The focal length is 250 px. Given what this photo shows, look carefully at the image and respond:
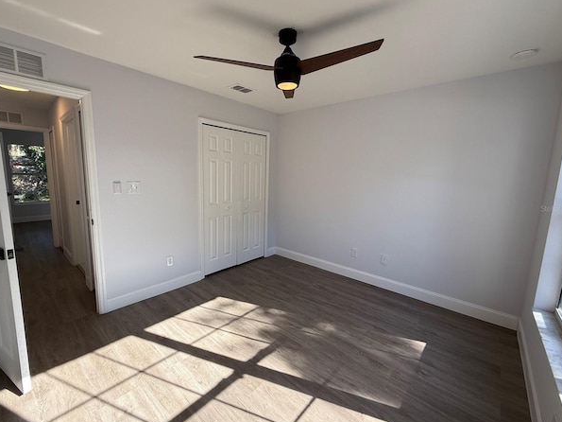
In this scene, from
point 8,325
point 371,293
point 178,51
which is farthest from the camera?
point 371,293

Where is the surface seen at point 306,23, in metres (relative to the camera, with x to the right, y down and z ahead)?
(0.17, -1.31, 1.71)

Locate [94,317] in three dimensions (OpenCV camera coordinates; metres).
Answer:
(-1.92, 1.09, 2.49)

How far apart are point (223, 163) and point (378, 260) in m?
2.57

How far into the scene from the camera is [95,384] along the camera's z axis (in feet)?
5.66

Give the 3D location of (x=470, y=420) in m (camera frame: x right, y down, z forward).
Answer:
(1.20, 1.33, 1.62)

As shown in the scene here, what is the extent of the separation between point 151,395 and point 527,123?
3.87 m

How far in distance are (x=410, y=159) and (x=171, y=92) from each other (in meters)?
2.96

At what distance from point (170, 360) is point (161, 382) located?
22cm

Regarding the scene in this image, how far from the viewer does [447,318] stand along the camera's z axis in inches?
108

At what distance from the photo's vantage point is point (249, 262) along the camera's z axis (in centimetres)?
418

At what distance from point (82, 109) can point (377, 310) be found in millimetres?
3685

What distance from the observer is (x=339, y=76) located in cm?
256

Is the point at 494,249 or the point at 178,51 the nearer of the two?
the point at 178,51

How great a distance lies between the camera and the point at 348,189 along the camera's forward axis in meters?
3.59

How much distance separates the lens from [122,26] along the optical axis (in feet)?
5.77

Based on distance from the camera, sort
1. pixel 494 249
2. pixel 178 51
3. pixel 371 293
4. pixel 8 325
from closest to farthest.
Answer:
pixel 8 325 → pixel 178 51 → pixel 494 249 → pixel 371 293

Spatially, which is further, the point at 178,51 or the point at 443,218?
the point at 443,218

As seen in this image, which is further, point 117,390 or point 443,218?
point 443,218

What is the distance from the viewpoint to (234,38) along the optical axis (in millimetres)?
1908

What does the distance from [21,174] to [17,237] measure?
2.48 m

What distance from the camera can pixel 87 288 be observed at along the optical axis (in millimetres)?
3082

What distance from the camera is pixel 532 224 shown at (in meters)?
2.44
